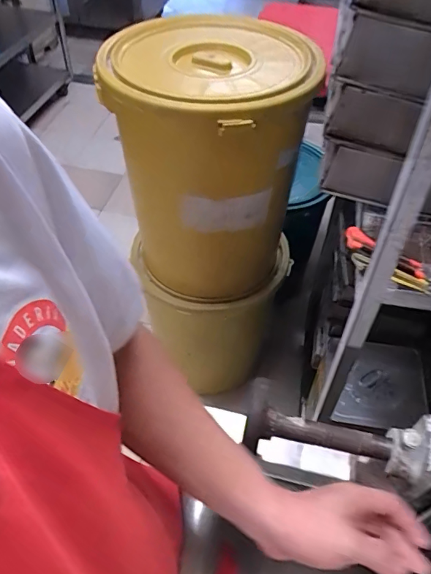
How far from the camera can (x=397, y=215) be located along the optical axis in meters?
0.582

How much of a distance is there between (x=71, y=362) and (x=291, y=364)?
154.9 centimetres

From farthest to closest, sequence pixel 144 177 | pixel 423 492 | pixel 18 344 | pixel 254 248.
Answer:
1. pixel 254 248
2. pixel 144 177
3. pixel 423 492
4. pixel 18 344

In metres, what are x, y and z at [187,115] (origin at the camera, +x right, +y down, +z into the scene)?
(-0.059, -0.354, 0.924)

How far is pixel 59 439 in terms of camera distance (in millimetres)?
240

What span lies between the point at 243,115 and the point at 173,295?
57.6cm

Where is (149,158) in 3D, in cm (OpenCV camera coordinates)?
(-16.0, -30.9, 107.5)

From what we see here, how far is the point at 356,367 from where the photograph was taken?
1125 millimetres

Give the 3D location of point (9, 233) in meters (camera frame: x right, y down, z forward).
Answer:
(-0.106, -0.027, 0.230)

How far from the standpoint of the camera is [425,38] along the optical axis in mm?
617

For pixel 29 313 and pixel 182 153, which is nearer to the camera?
pixel 29 313

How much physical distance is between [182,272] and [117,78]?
1.840ft

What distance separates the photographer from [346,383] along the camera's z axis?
1122 mm

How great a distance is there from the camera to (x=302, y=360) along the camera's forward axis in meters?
1.720

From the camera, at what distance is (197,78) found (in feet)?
3.000

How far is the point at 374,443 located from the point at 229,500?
204 mm

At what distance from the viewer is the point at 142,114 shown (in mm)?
988

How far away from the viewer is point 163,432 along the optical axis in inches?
16.24

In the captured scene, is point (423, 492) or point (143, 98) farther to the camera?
point (143, 98)

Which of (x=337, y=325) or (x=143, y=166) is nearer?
(x=143, y=166)

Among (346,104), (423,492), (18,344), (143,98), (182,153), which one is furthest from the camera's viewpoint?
(182,153)

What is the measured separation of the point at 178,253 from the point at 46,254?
98.2cm

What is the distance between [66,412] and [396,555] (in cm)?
37.1
